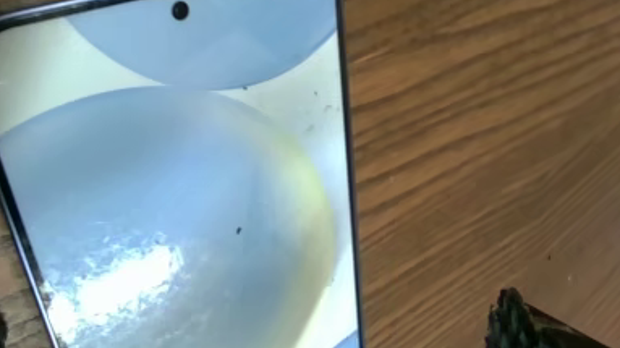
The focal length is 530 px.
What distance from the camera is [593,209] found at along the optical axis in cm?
25.7

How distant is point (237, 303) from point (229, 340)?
0.010 metres

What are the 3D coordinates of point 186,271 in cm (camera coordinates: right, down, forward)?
(-2.8, 2.2, 12.0)

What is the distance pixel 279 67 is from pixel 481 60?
0.077 metres

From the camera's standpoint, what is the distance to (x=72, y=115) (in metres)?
0.091

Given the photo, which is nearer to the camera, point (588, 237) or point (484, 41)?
point (484, 41)

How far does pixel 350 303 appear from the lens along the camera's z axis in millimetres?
163

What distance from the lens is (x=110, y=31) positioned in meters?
0.091

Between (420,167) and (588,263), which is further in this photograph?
(588,263)

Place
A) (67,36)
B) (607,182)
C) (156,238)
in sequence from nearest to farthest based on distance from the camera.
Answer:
1. (67,36)
2. (156,238)
3. (607,182)

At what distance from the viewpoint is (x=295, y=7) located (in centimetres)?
11.6

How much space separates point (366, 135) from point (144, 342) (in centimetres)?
7.6

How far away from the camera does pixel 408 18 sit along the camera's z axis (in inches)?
5.54

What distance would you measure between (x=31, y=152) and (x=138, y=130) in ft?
0.068

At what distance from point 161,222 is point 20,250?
0.029m

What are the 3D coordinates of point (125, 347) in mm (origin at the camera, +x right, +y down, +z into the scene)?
(-41, 39, 115)

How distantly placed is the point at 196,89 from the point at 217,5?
0.058 feet

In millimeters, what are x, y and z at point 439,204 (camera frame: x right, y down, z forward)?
(41, 10, 177)

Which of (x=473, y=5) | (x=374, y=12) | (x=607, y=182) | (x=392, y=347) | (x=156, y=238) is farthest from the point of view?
(x=607, y=182)

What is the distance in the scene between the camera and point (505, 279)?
22.3cm

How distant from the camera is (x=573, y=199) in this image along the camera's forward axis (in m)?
0.240

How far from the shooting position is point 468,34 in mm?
159

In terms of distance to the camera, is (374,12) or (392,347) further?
(392,347)
